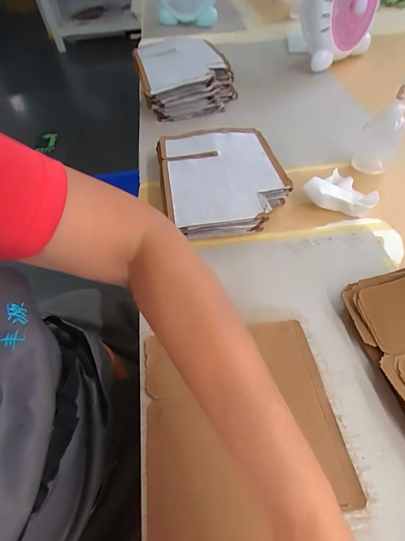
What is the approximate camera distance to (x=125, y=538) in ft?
1.113

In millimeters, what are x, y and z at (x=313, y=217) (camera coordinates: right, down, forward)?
(179, -84, 490)

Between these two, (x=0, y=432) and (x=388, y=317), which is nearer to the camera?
(x=0, y=432)

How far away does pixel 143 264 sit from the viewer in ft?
0.776

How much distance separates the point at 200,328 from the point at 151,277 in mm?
57

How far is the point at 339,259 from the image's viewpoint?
436 mm

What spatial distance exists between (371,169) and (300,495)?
55.6 cm

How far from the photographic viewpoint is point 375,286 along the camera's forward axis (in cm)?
36.7

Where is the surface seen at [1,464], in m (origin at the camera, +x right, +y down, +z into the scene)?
(-0.141, 0.135, 0.213)

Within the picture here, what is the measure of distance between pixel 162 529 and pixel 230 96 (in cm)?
80.2

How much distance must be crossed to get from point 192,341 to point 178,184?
0.319 metres

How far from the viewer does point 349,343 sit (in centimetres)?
35.9

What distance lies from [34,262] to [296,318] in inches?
11.59

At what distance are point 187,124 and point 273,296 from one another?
0.487 metres

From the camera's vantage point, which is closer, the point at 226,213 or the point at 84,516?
the point at 84,516

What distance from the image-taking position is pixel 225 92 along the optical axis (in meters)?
0.722

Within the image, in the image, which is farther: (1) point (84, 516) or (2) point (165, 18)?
(2) point (165, 18)

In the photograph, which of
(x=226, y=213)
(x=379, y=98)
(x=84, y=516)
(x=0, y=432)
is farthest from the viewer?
(x=379, y=98)

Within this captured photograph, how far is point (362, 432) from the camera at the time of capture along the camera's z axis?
0.304m

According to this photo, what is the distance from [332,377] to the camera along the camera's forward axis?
0.336 meters

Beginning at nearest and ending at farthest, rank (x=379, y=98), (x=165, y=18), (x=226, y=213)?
(x=226, y=213), (x=379, y=98), (x=165, y=18)

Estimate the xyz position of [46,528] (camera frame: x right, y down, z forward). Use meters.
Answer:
(-0.144, 0.238, 0.281)

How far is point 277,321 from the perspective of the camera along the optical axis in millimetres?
380
